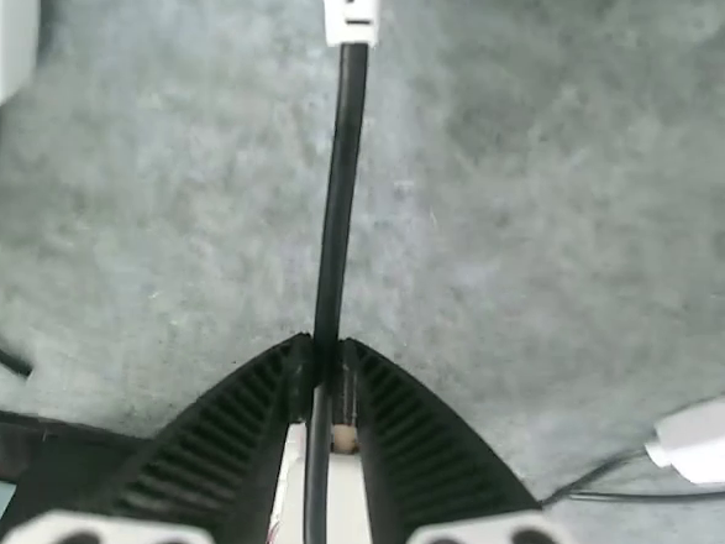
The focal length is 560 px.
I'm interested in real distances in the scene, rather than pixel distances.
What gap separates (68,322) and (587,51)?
0.189 m

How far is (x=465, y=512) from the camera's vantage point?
8.3 cm

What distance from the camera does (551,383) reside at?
21.7 centimetres

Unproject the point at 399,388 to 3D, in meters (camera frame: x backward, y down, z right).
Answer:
(-0.110, 0.023, 0.007)

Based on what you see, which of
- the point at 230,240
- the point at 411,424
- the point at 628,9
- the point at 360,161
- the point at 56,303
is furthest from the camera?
the point at 56,303

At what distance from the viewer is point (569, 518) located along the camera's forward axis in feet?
0.957

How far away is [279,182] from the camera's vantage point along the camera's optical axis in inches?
6.27

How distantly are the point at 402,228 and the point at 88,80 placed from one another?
0.093 meters

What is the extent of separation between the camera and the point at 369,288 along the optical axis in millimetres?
187

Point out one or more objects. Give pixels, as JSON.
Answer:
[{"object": "black cord", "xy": [336, 167]}]

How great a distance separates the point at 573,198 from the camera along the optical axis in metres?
0.159

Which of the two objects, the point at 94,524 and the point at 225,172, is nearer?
the point at 94,524

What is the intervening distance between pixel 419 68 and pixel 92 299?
5.38 inches

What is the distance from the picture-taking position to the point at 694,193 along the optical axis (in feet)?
0.514

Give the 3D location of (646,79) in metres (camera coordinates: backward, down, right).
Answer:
(-0.135, -0.047, 0.069)

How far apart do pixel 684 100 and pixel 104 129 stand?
0.150 metres

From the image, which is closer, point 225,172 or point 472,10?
point 472,10

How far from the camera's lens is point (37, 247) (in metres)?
0.180
